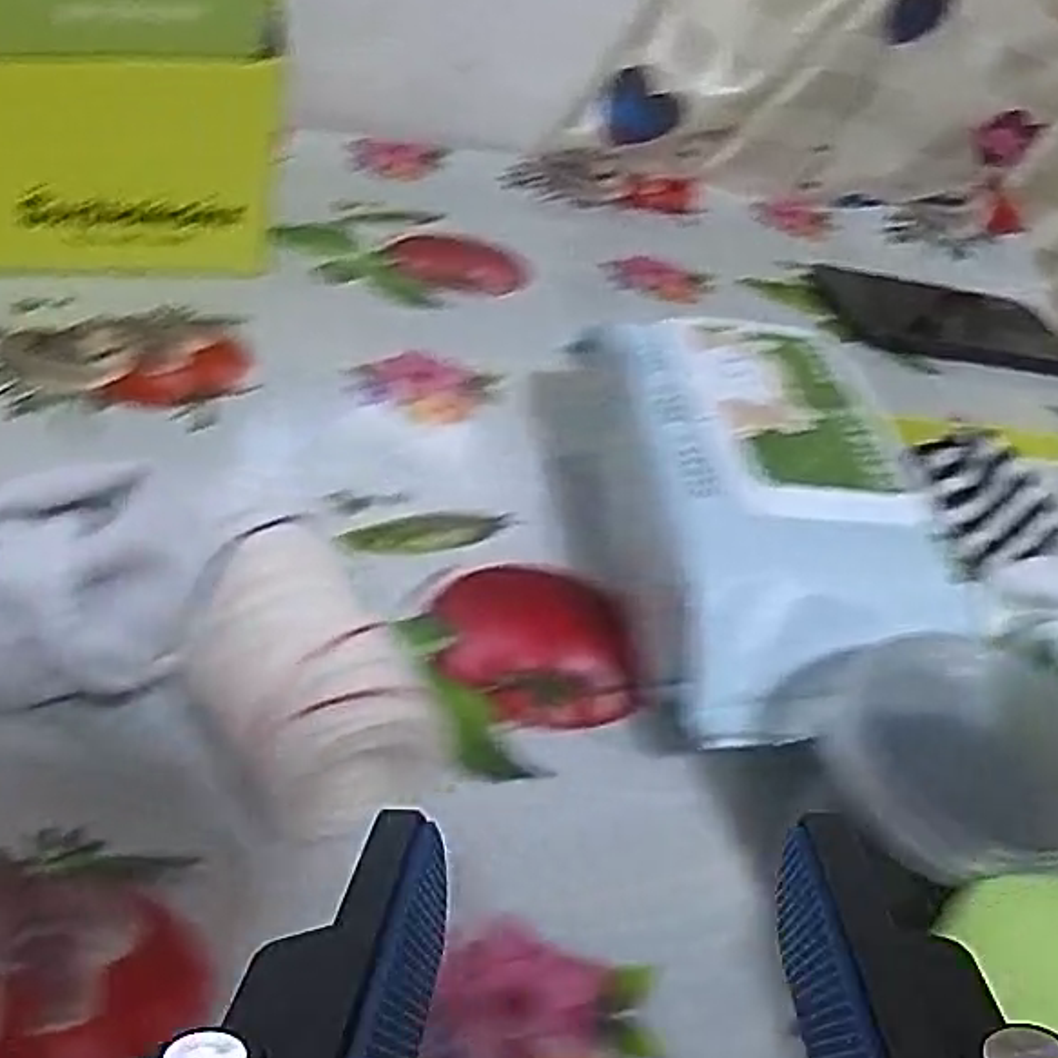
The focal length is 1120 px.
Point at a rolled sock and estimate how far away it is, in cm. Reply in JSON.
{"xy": [320, 679], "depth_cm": 22.9}
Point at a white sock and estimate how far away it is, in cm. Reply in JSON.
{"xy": [57, 579], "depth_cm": 21.7}
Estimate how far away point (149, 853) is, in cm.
23.2
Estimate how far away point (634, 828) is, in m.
0.272
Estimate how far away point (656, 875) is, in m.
0.263
